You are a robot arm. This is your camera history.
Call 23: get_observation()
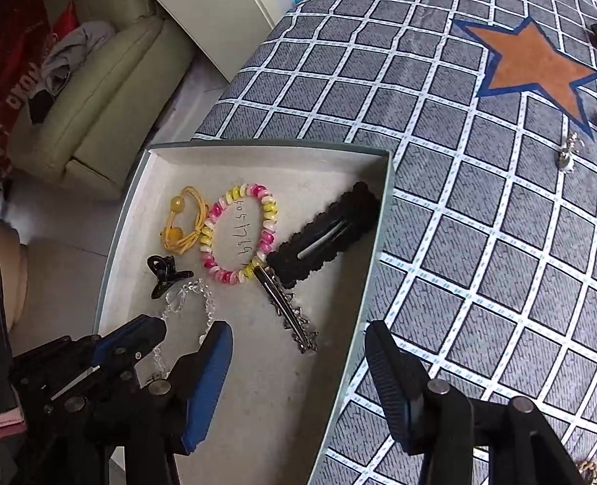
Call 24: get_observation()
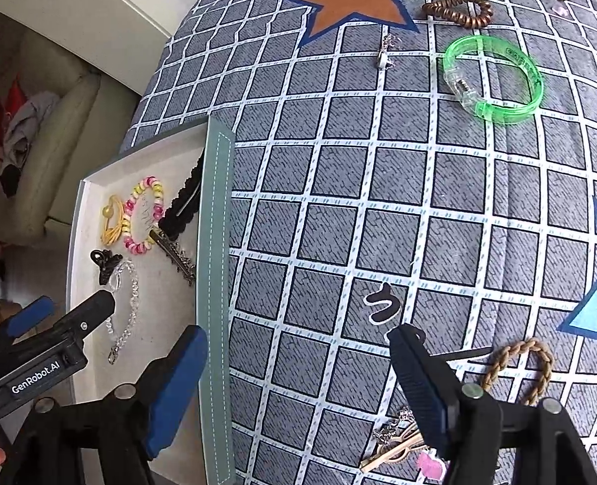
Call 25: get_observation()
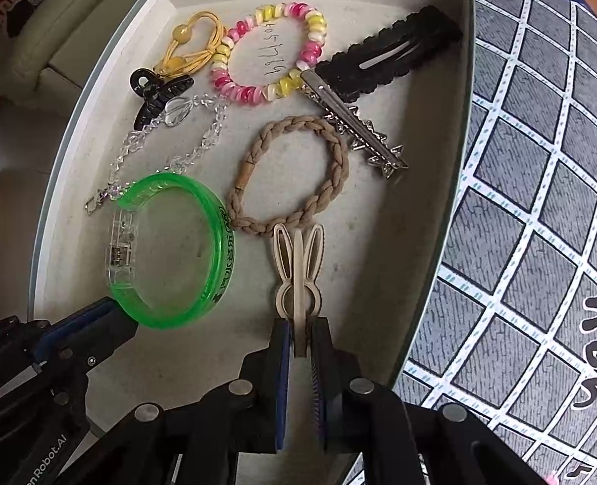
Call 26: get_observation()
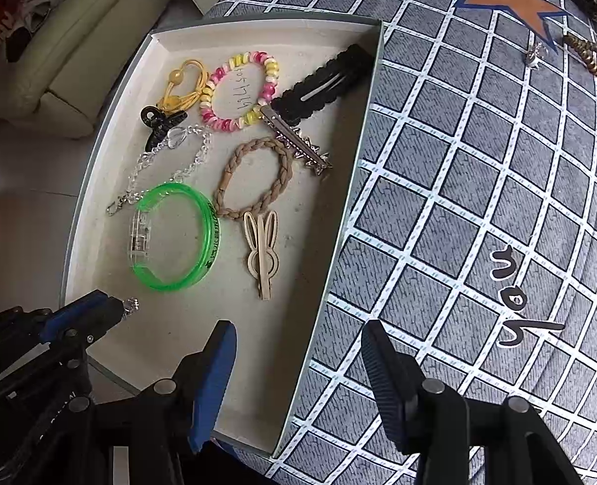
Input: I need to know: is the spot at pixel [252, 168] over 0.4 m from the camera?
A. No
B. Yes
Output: A
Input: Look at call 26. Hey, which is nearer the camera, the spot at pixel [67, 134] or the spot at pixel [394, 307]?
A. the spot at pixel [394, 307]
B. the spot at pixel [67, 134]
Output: A
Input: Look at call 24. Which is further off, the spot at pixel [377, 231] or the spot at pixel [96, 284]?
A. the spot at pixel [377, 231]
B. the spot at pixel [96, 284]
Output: B
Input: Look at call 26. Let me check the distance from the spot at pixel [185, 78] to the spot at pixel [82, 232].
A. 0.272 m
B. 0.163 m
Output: B
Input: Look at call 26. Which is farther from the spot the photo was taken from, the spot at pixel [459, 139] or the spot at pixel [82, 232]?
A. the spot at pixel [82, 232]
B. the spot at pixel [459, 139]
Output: A
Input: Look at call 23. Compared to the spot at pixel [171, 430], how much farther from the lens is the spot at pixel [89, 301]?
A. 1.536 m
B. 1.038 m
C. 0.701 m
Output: B
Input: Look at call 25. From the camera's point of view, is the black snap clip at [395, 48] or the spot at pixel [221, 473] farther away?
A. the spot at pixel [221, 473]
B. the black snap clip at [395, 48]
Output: B
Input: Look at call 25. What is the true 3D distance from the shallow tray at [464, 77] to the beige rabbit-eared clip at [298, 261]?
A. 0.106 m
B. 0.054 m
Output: A
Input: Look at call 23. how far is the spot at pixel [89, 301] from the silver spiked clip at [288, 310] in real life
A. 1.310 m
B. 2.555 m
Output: A
